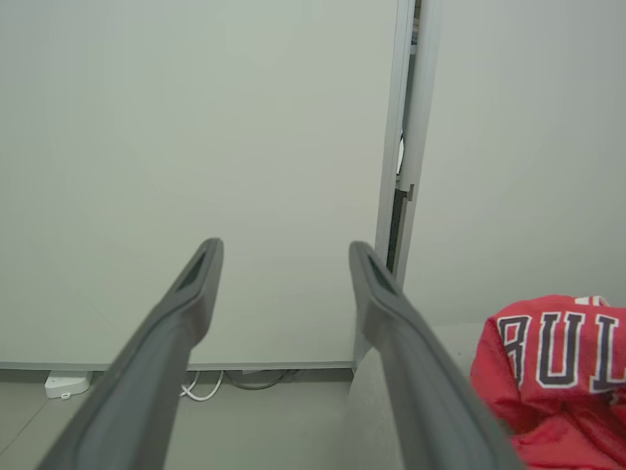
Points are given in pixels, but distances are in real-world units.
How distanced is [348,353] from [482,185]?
46.9cm

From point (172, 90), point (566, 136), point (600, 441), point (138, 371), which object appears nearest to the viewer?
point (138, 371)

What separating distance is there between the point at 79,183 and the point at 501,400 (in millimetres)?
707

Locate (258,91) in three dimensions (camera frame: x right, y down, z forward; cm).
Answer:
(-9.7, -25.5, 55.4)

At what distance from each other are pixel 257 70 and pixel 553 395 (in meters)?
0.574

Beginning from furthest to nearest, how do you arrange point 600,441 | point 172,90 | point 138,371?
point 172,90 → point 600,441 → point 138,371

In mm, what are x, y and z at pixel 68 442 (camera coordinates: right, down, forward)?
(-40, 34, 48)

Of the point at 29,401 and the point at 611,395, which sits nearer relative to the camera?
the point at 611,395

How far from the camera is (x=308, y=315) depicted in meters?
0.717

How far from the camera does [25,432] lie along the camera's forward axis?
1.978 ft

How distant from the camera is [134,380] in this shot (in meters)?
0.059

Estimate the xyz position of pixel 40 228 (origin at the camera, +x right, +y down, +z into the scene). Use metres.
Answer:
(-0.544, -0.012, 0.588)

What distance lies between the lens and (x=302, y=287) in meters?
0.691

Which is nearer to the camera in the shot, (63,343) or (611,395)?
(611,395)

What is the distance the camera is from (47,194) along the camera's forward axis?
1.864 ft

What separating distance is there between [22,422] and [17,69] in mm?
721

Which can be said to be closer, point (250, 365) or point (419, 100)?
point (419, 100)

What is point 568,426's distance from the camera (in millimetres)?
233

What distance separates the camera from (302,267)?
2.219 feet

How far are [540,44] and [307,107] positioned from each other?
42.7cm

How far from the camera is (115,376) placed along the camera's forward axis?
0.058 metres

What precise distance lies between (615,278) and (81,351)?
4.090ft

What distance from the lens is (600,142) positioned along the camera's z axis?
642mm
